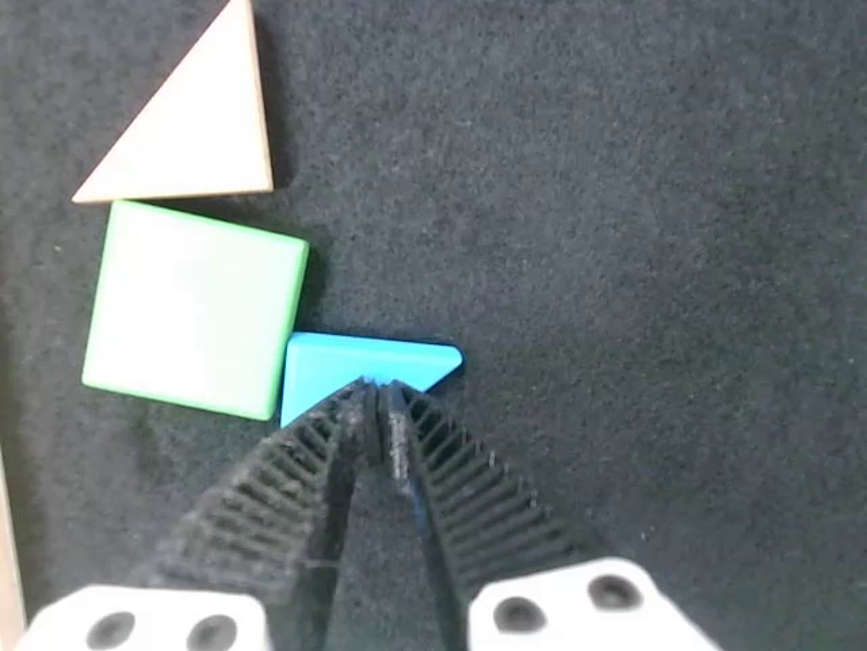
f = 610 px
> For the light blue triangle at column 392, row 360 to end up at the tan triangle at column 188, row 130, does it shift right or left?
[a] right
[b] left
b
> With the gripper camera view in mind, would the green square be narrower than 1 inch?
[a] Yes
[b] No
b
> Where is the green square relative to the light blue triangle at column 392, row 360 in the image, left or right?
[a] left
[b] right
a
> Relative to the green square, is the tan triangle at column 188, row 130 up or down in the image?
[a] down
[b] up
b
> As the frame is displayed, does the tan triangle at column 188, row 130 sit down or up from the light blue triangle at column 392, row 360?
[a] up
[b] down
a
